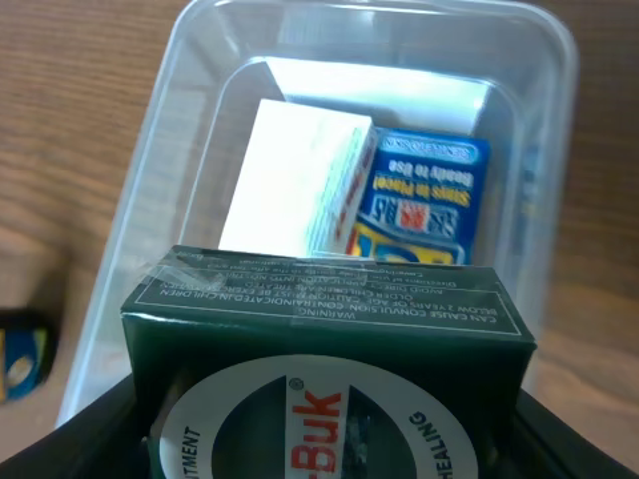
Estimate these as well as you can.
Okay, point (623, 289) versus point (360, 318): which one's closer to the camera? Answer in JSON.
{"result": "point (360, 318)"}
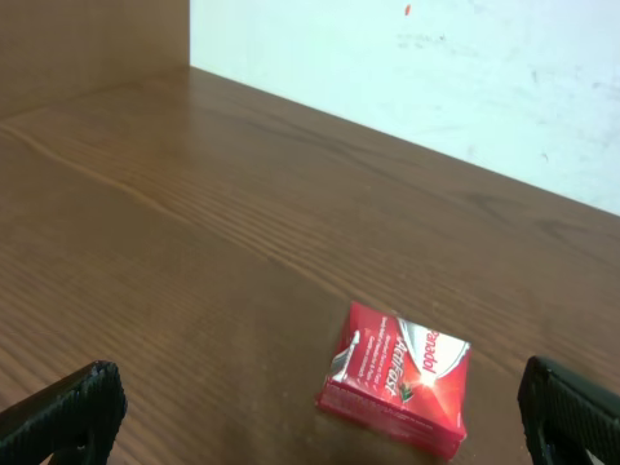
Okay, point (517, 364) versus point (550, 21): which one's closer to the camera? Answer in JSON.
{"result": "point (517, 364)"}
